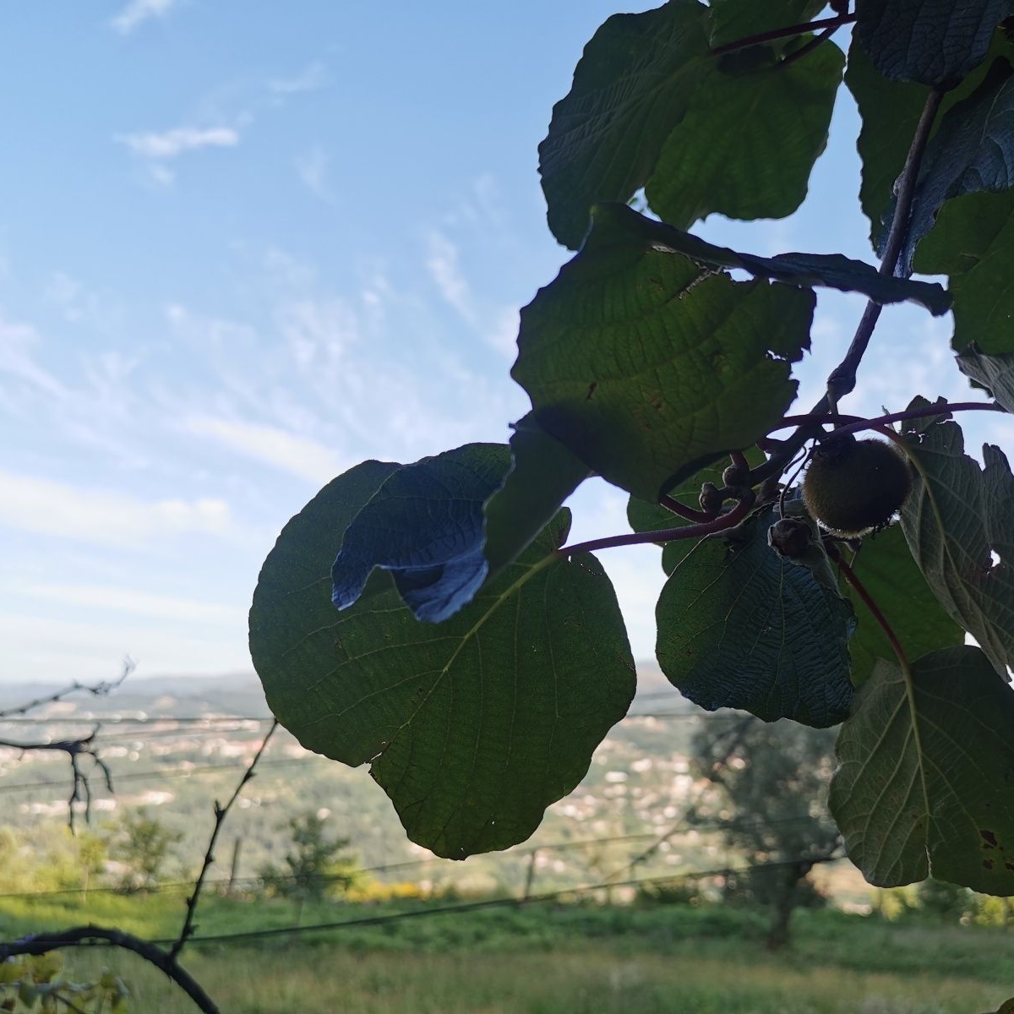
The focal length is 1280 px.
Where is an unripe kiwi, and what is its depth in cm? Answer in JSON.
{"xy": [855, 484], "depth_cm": 50.1}
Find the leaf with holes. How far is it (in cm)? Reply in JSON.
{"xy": [445, 678], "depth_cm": 56.6}
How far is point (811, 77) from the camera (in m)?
0.696
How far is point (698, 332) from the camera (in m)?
0.421
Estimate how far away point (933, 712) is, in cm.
61.2
